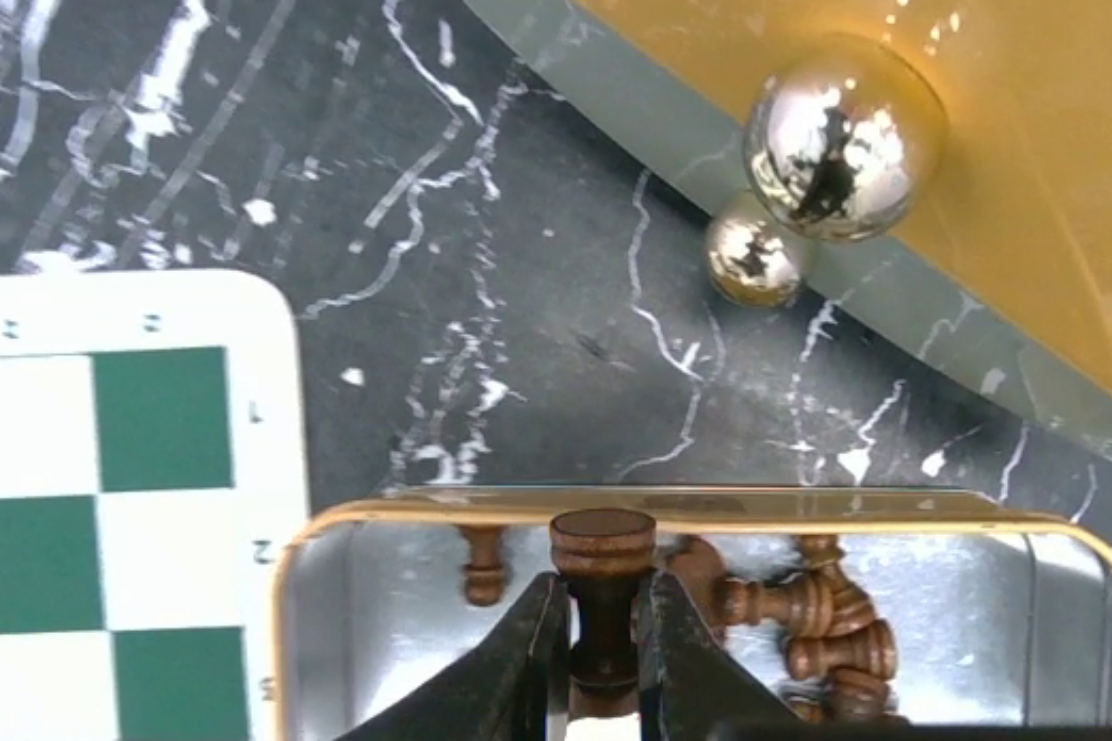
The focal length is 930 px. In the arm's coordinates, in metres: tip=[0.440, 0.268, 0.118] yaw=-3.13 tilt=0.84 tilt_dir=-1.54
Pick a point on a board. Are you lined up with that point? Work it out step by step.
Board: at (13, 590)
Where the gripper would land if it went straight down: (625, 537)
Offset right in the picture ≈ -0.163 m
Offset up in the picture ≈ -0.013 m
Picture right, in the arm's axes = (cos(yaw), sin(yaw)) = (cos(-3.13), sin(-3.13)) = (-1.000, -0.012)
Picture up, in the arm's axes = (-sin(yaw), cos(yaw)) = (0.012, -1.000)
Move = offset right · picture right + offset up · picture up = -0.163 · (-1.000, -0.012) + (-0.013) · (0.012, -1.000) = (0.163, 0.015) m
Target = tip + move = (0.440, 0.268) + (0.163, 0.015) = (0.603, 0.283) m
Distance to move = √(0.163² + 0.015²) = 0.164 m
Lined up (within 0.02 m)? 0.164 ≥ 0.02, so no
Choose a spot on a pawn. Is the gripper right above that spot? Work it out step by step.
Pawn: at (859, 650)
Where the gripper would land if it went straight down: (625, 537)
Offset right in the picture ≈ 0.059 m
Offset up in the picture ≈ -0.027 m
Picture right, in the arm's axes = (cos(yaw), sin(yaw)) = (cos(-3.13), sin(-3.13)) = (-1.000, -0.012)
Picture up, in the arm's axes = (-sin(yaw), cos(yaw)) = (0.012, -1.000)
Move = offset right · picture right + offset up · picture up = 0.059 · (-1.000, -0.012) + (-0.027) · (0.012, -1.000) = (-0.059, 0.026) m
Target = tip + move = (0.440, 0.268) + (-0.059, 0.026) = (0.381, 0.294) m
Distance to move = √((-0.059)² + 0.026²) = 0.064 m
Lined up (within 0.02 m)? 0.064 ≥ 0.02, so no
